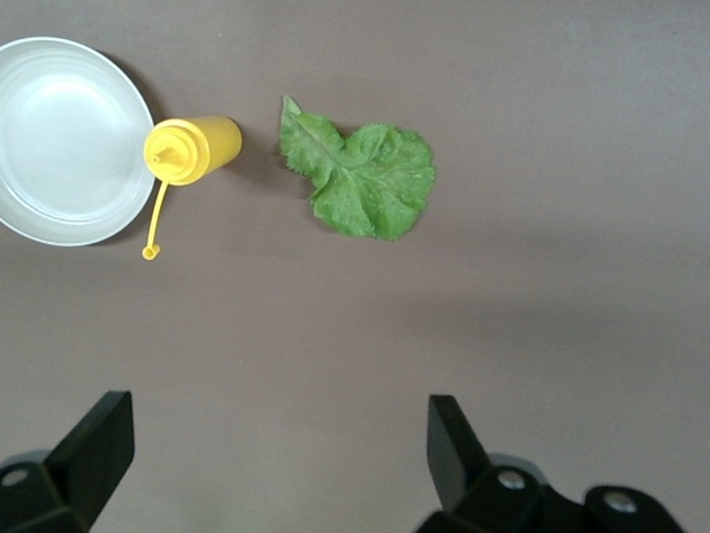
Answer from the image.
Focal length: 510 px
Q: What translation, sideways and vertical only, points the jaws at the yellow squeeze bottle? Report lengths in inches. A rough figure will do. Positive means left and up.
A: [+3, +4]
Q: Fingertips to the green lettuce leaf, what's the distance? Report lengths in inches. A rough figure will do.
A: 14
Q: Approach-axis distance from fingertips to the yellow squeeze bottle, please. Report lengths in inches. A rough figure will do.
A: 8
